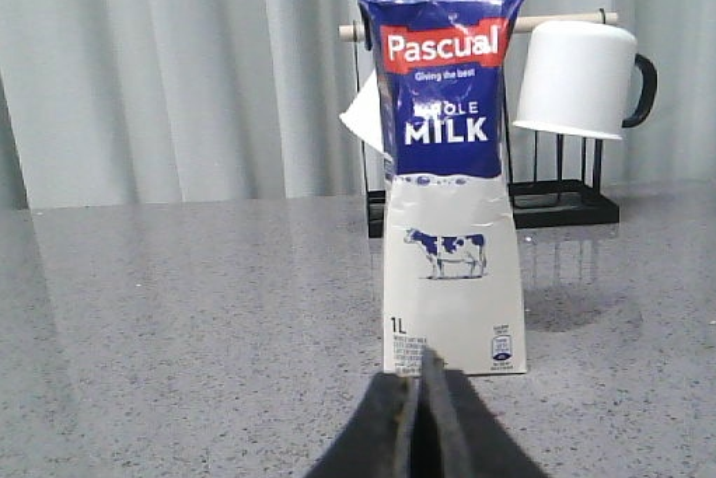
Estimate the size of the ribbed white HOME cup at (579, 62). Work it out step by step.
Actual size ≈ 8.5 cm
Endpoints: (567, 134), (586, 23)
Size in the image = √((586 − 567)² + (134 − 23)²) = 113 px
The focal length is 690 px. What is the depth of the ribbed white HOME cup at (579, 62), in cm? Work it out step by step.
Depth = focal length × actual size / size in the image = 690 × 8.5 / 113 = 51.9 cm
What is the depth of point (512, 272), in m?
0.333
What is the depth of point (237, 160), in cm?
78.1
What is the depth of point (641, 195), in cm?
71.5
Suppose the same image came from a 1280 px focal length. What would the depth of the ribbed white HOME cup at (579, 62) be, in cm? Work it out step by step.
Depth = focal length × actual size / size in the image = 1280 × 8.5 / 113 = 96.3 cm
